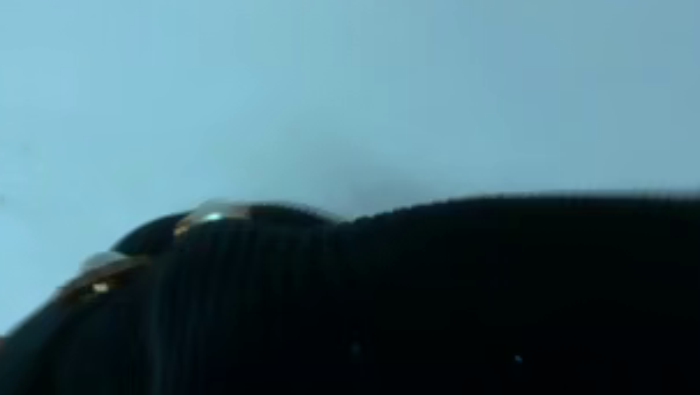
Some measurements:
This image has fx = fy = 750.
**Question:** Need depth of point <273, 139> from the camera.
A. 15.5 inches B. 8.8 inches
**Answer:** A.

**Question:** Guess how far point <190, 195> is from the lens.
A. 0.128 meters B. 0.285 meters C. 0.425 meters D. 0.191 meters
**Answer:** C.

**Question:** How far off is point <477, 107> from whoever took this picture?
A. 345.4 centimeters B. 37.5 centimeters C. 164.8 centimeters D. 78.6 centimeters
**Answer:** B.

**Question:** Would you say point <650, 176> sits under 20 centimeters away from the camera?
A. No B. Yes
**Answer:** A.

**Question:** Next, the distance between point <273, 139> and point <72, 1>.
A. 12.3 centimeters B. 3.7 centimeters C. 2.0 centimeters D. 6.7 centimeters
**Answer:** A.

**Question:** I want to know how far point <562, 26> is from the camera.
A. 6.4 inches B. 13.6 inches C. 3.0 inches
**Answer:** B.

